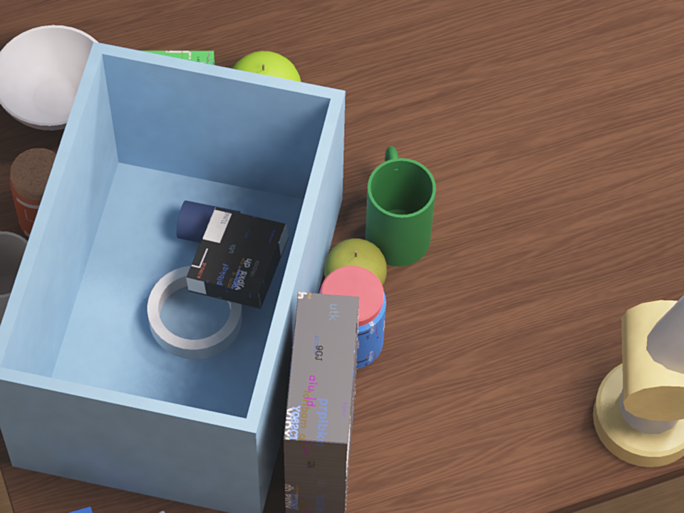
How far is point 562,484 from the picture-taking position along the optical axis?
2.234m

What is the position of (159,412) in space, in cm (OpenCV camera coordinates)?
(-16.8, 14.4, 202.6)

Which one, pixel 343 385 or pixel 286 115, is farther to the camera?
pixel 286 115

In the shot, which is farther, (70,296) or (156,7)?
(156,7)

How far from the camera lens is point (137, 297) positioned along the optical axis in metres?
2.324

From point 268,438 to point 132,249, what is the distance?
0.321m

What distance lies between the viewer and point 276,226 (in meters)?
2.280

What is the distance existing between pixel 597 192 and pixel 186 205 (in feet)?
1.472

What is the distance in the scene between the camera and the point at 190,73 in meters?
2.205

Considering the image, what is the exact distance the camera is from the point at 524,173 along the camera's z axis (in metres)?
2.404

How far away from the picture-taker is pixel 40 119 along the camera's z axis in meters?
2.423

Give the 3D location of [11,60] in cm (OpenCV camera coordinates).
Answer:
(-36.6, -21.7, 242.6)

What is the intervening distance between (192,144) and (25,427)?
377mm

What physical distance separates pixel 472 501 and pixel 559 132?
0.451 metres

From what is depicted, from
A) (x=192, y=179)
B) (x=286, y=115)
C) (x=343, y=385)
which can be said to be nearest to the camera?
(x=343, y=385)

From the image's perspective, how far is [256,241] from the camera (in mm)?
2271

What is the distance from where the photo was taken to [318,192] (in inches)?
84.21

